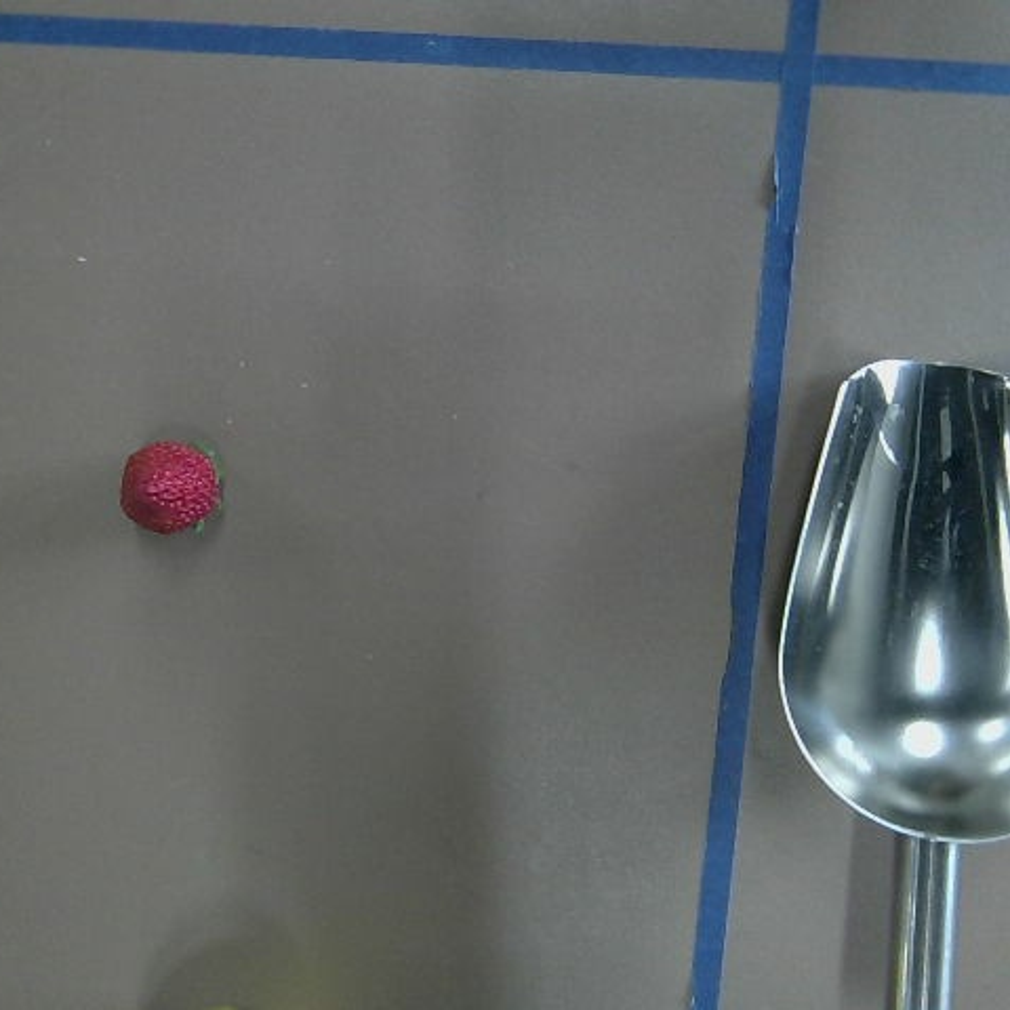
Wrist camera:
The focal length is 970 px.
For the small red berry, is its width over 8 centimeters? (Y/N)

N.

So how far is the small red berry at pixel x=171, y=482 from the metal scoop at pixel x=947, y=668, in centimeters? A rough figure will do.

26 centimeters.

